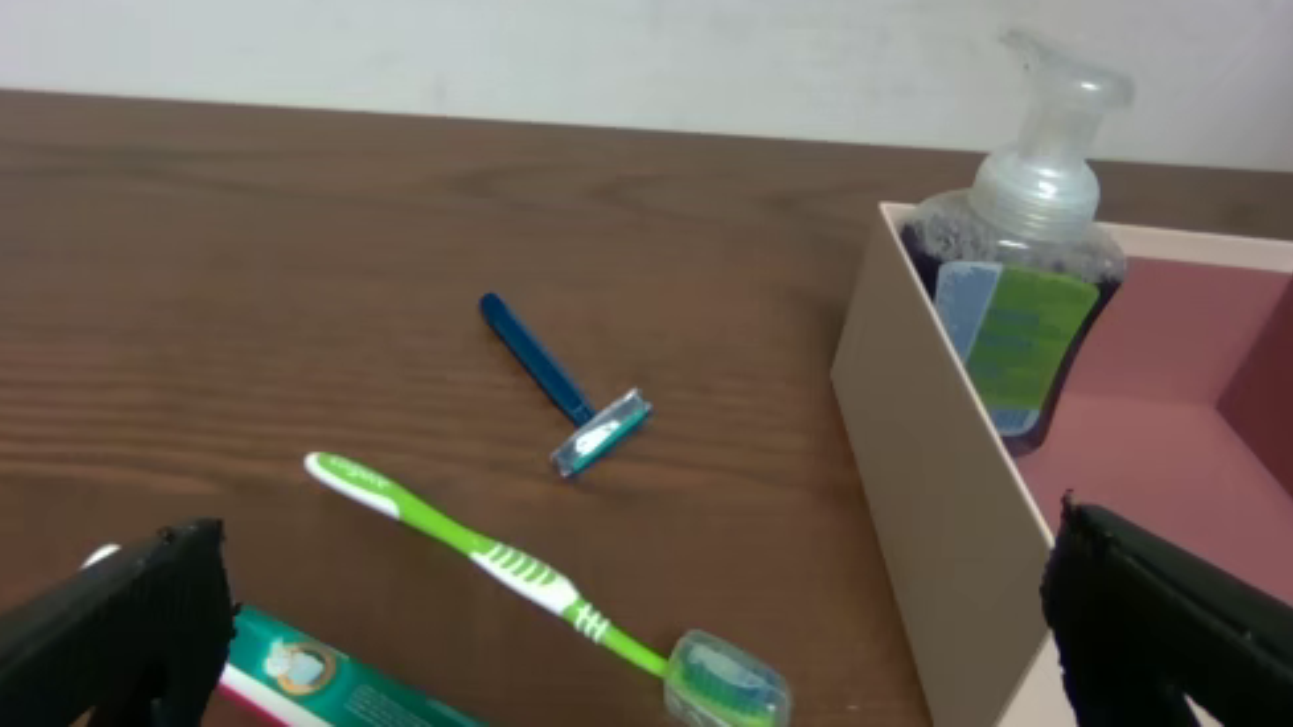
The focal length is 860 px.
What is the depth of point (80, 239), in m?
0.429
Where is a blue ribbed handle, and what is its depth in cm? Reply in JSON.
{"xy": [543, 368], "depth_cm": 36.9}
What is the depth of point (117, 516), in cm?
29.0
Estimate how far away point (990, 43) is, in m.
0.607
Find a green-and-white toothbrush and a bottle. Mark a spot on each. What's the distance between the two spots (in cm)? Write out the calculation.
Green-and-white toothbrush: pixel (725, 688), depth: about 24.0 cm
Bottle: pixel (1019, 263), depth: about 30.5 cm
Gap across the image: about 16.3 cm
Depth gap = 30.5 - 24.0 = 6.5 cm
Straight-line distance = sqrt(gap across the image^2 + depth gap^2) = sqrt(16.3^2 + 6.5^2) = 17.5 cm
